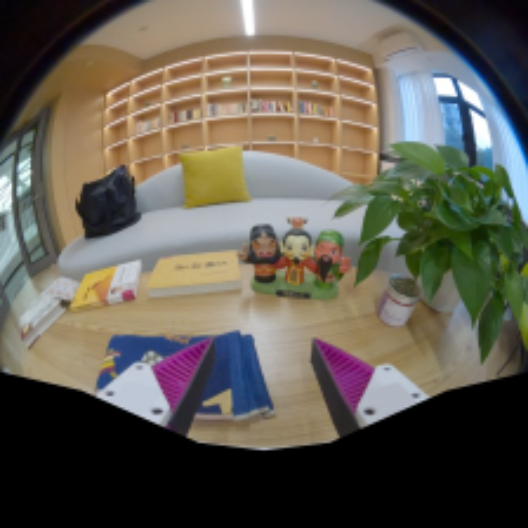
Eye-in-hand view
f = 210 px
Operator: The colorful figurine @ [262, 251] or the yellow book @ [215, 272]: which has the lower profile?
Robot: It's the yellow book.
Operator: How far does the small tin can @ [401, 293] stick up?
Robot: It stands 69 mm high.
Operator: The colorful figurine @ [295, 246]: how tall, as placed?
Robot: Its top is 115 mm up.
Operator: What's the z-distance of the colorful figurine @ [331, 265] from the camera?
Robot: The colorful figurine @ [331, 265] sits about 362 mm away.
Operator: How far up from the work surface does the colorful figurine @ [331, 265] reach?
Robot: Its top is 110 mm up.
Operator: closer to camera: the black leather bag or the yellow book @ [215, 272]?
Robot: The yellow book, it seems.
